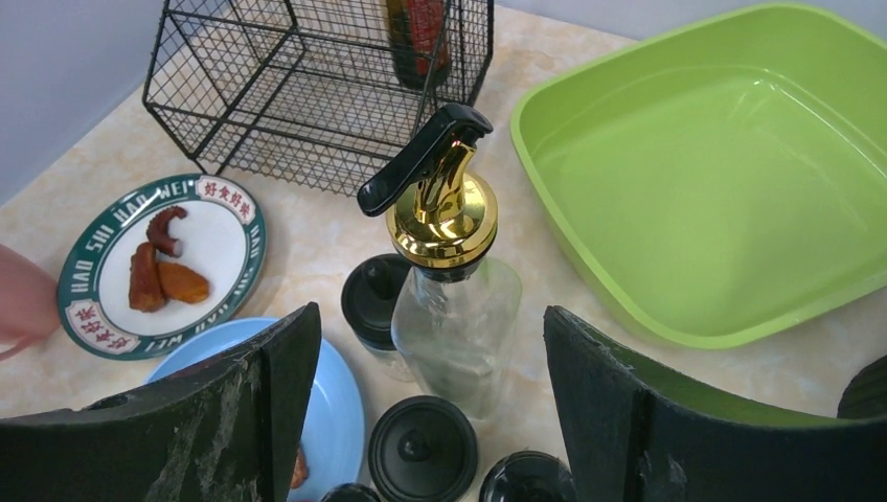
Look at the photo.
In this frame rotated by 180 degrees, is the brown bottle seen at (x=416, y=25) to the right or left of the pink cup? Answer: left
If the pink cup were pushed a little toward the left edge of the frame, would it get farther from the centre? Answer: yes
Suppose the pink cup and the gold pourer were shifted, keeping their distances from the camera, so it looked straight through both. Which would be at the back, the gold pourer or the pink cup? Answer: the pink cup
